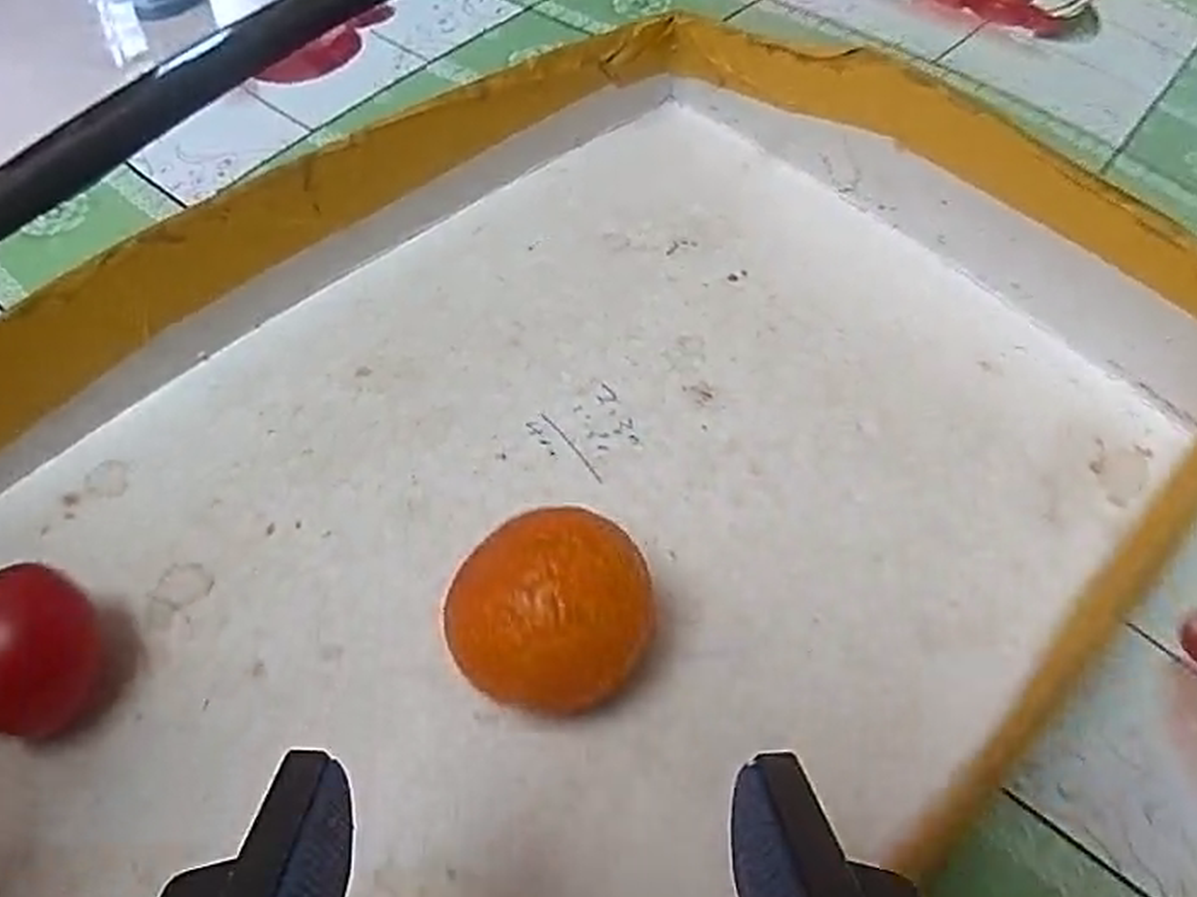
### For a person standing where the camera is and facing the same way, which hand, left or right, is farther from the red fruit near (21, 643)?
Right

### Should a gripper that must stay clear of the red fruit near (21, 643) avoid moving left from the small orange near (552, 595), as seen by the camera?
Yes

